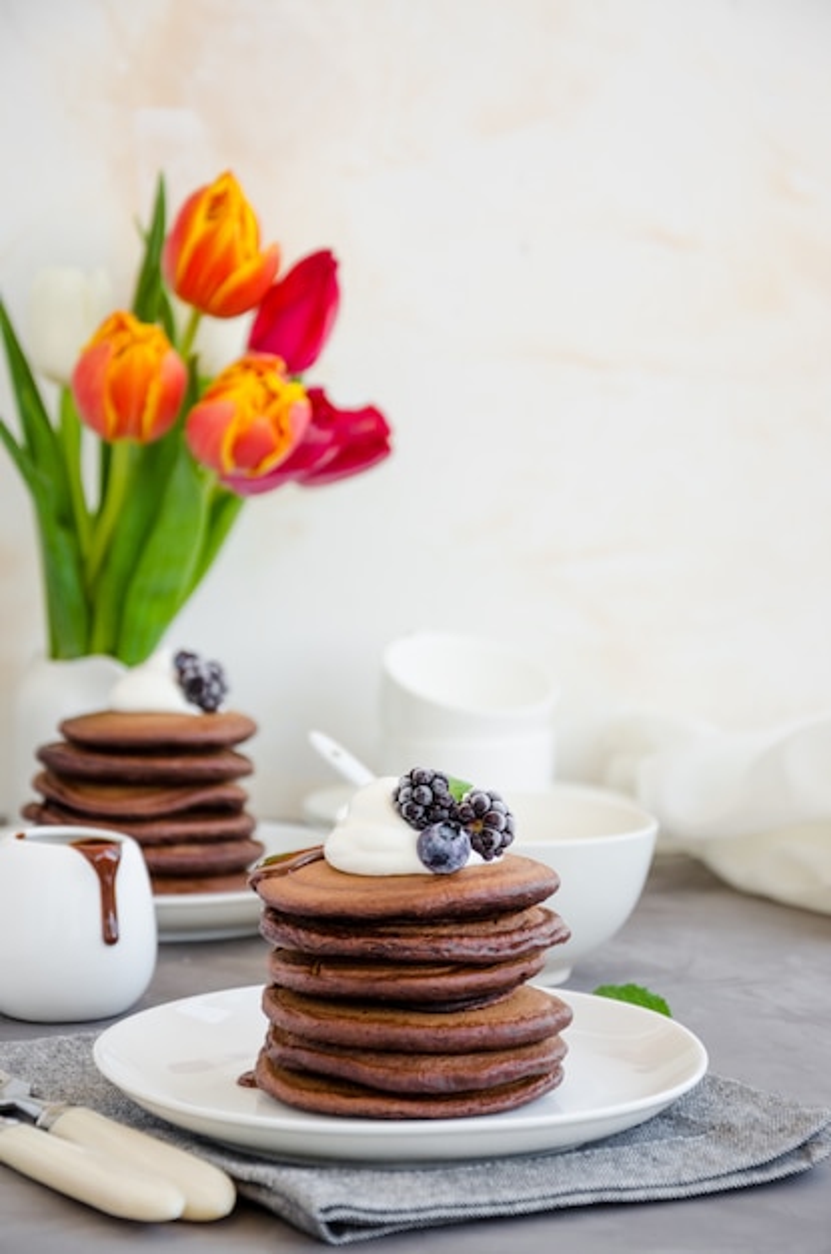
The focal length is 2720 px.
Query: The spot at (469, 910) — depth? Answer in inches. Answer in a sentence.
Result: It's roughly 33.1 in from the lens.
Query: For the log: distance between the white bowl @ (585, 862) and the white mug @ (467, 710)? Answer in inches. Tell me briefly.
Result: 11.8 in
Query: What's the depth to the spot at (561, 41)? Answer in inches. Answer in a sentence.
Result: It's roughly 61.3 in from the lens.
Query: Which would the camera see as farther away: the chocolate pancake @ (401, 894) or the white bowl @ (585, 862)? Answer in a sentence.
Result: The white bowl is deeper.
Query: How far does the camera sit from the small white plate @ (245, 1118)? Answer in inches. Answer in a sentence.
Result: Its depth is about 31.8 in.
